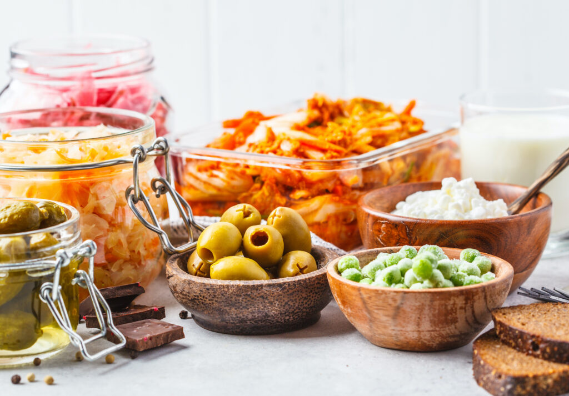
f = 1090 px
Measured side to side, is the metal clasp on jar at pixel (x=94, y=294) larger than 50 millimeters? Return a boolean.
False
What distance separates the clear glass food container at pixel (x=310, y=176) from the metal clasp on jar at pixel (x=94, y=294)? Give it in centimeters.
The clear glass food container at pixel (x=310, y=176) and the metal clasp on jar at pixel (x=94, y=294) sit about 19.3 centimeters from each other.
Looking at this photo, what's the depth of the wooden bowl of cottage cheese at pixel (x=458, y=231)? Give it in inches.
The wooden bowl of cottage cheese at pixel (x=458, y=231) appears at a camera distance of 26.2 inches.
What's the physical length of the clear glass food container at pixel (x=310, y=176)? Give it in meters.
At full length, the clear glass food container at pixel (x=310, y=176) measures close to 0.200 meters.
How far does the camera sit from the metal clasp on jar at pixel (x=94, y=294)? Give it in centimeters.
The metal clasp on jar at pixel (x=94, y=294) has a depth from the camera of 62.3 centimeters.
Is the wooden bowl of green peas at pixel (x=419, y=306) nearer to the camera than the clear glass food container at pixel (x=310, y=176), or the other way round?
Depth-wise, of the clear glass food container at pixel (x=310, y=176) and the wooden bowl of green peas at pixel (x=419, y=306), the nearer is the wooden bowl of green peas.
